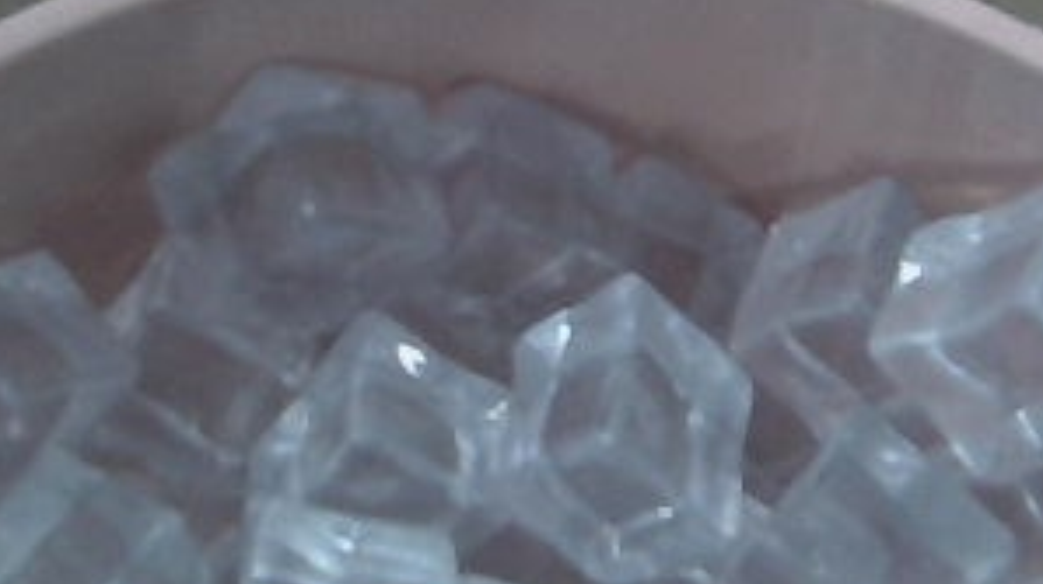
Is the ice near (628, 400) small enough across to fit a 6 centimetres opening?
Yes
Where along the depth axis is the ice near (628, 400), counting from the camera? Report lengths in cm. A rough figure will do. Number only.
18
